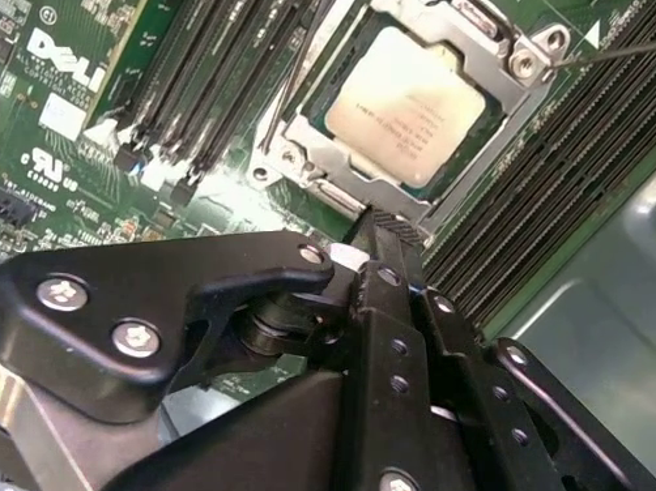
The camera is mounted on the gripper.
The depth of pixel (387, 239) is 15 cm.
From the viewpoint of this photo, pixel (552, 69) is 17 cm away.
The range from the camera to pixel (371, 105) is 17 cm.
